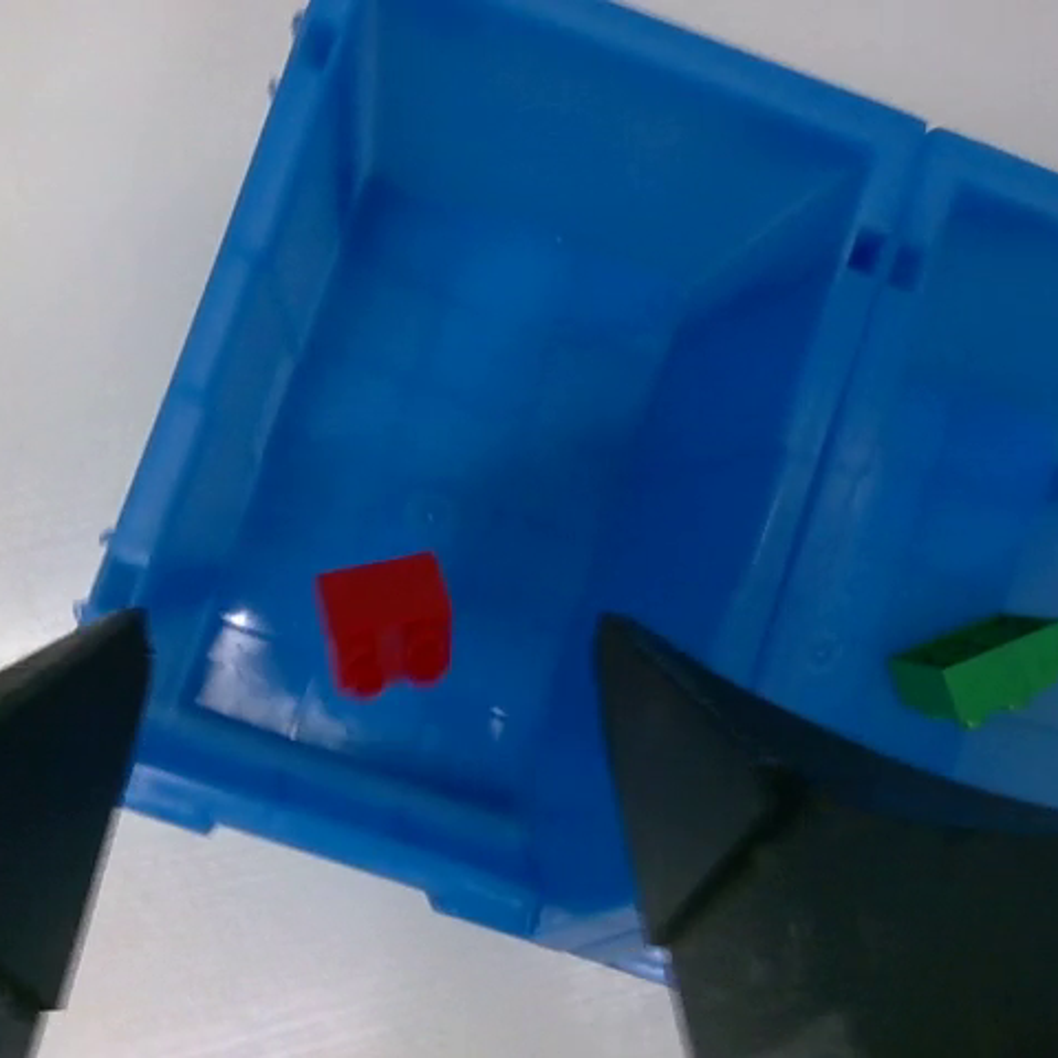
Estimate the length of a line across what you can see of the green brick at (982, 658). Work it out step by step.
True size: about 3.1 cm
Endpoints: (971, 627), (1002, 710)
Apparent size = sqrt((1002 - 971)^2 + (710 - 627)^2) = 89 px
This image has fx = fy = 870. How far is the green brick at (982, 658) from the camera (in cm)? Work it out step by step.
Distance = focal length * true size / apparent size = 870 * 3.1 / 89 = 30.3 cm
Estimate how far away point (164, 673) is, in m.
0.262
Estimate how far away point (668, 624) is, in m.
0.233
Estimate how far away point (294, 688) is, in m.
0.304
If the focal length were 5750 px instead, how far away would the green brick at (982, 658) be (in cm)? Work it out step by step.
Distance = focal length * true size / apparent size = 5750 * 3.1 / 89 = 200.3 cm
